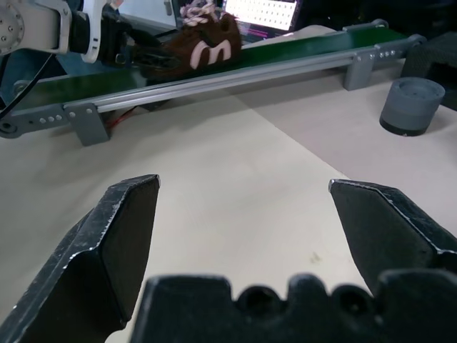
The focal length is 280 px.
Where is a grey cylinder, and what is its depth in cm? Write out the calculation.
Location: (408, 108)
Edge pixels: (400, 134), (422, 78)
Apparent size = sqrt((422 - 400)^2 + (134 - 78)^2) = 60 px
Real size: about 7.4 cm
Distance from the camera = focal length * real size / apparent size = 280 * 7.4 / 60 = 34.5 cm
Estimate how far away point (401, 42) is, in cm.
42.6
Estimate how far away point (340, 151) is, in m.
0.38
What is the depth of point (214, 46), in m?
0.38
